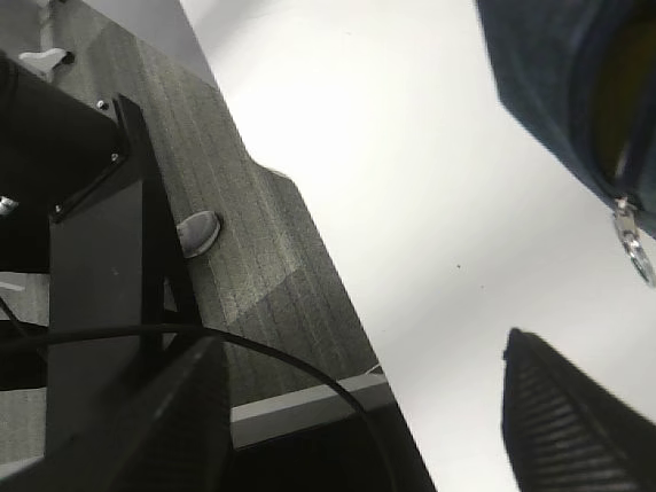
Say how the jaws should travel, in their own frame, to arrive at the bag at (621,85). right by 7.7 centimetres, up by 4.9 centimetres, forward by 7.1 centimetres
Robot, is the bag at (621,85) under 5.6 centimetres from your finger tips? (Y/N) N
